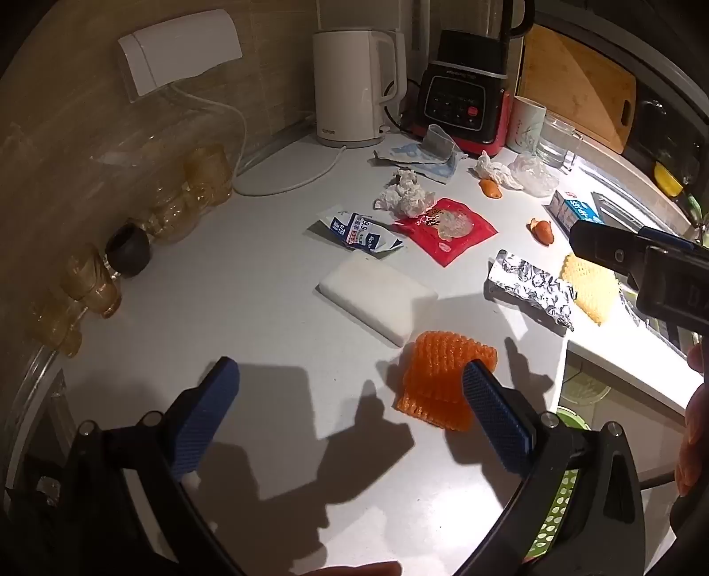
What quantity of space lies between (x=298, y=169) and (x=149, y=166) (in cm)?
26.1

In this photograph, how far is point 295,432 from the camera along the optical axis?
7.75 inches

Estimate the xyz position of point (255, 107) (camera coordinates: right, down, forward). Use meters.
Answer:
(-0.183, -0.353, 0.421)

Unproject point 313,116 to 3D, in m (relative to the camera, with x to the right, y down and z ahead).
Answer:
(-0.089, -0.426, 0.575)

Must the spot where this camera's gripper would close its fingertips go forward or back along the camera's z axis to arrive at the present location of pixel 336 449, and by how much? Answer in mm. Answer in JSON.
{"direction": "forward", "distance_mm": 58}

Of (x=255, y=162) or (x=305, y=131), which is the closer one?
(x=255, y=162)

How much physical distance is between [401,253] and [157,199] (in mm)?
355

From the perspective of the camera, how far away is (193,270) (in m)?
0.31

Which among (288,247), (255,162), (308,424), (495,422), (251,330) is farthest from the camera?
(255,162)

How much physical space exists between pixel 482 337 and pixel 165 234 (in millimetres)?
435

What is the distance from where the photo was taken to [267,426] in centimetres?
20.0

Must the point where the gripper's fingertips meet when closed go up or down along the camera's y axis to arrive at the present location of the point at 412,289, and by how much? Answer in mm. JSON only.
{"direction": "up", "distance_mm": 34}

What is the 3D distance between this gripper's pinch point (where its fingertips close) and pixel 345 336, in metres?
0.12

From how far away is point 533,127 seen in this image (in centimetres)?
44.0

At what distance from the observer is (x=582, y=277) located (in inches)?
10.28

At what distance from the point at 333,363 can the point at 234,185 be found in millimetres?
374

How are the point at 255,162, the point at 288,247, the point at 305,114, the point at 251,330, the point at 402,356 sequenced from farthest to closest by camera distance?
the point at 305,114, the point at 255,162, the point at 288,247, the point at 251,330, the point at 402,356

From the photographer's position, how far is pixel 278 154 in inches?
19.82

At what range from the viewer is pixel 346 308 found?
0.26 m

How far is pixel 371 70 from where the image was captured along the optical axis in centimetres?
37.8

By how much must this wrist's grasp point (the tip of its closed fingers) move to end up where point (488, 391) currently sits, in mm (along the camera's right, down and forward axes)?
(52, 3, -44)

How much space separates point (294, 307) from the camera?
0.27 m

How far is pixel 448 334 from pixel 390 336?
0.174ft

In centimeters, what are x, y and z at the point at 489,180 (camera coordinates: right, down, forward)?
(24.0, -18.6, 39.8)

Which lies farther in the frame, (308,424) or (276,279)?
(276,279)

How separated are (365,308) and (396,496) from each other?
0.546 ft

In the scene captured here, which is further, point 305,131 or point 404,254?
point 305,131
